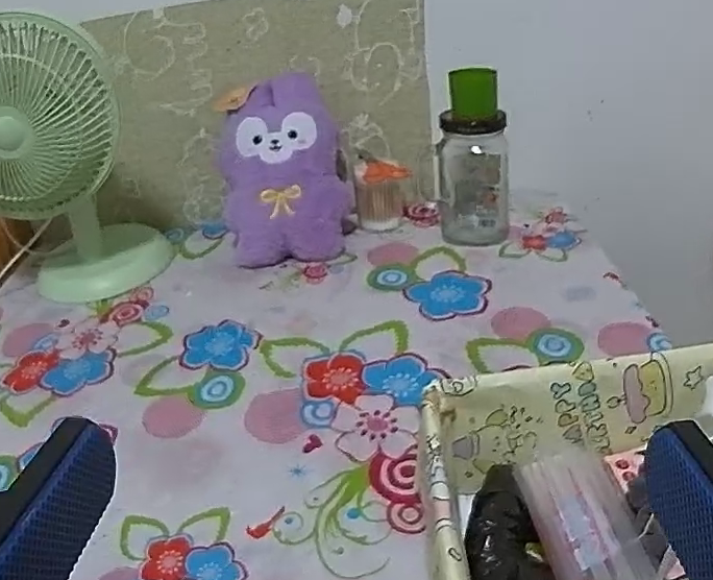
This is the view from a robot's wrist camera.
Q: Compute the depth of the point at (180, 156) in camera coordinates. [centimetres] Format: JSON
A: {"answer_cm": 79}
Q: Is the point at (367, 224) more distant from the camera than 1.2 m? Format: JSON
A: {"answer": false}
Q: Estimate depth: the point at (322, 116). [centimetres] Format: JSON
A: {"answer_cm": 71}
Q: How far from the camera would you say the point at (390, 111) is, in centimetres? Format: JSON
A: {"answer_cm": 77}
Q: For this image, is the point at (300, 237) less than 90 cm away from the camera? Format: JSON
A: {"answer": true}
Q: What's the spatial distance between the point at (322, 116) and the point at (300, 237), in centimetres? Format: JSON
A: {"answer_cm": 14}
